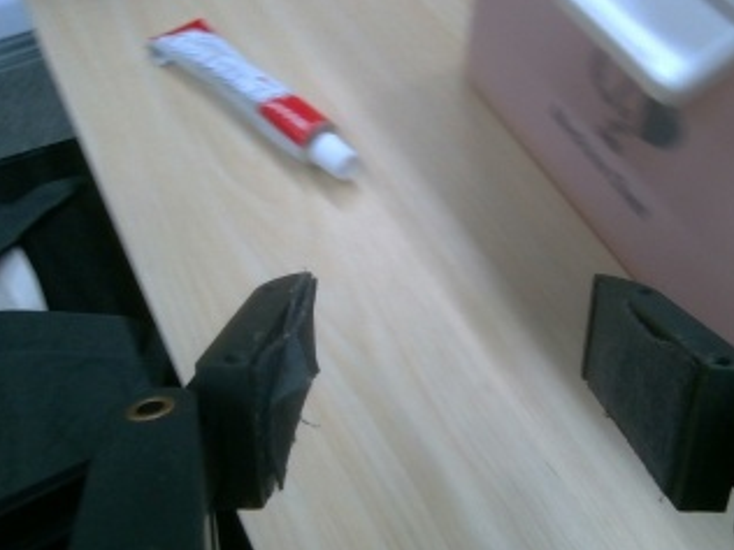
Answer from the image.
<question>how much deeper in the frame is the tube seen at (x=254, y=93) than the point at (x=563, y=302)
Roughly is fine.</question>
<answer>34 millimetres.</answer>
<question>Can you tell how far the point at (x=354, y=377) is from the camera? Roughly is fine.</question>
<answer>186 millimetres.</answer>
<question>closest to cam between the point at (x=119, y=344) and the point at (x=419, y=121)?</question>
<answer>The point at (x=419, y=121).</answer>
<question>Can you tell how far the point at (x=231, y=42) is from the camera? Roughly is fine.</question>
<answer>268 millimetres.</answer>
<question>In terms of depth, which comes first from the camera: the point at (x=579, y=298) or the point at (x=535, y=479)?</question>
<answer>The point at (x=535, y=479).</answer>
<question>Work out how far the point at (x=563, y=302) is from the tube seen at (x=254, y=93). Roughly is fine.</question>
<answer>162 millimetres.</answer>
<question>Roughly how far is the point at (x=579, y=298) from the point at (x=119, y=344) in the actual scene? Roughly is fine.</question>
<answer>245 millimetres.</answer>
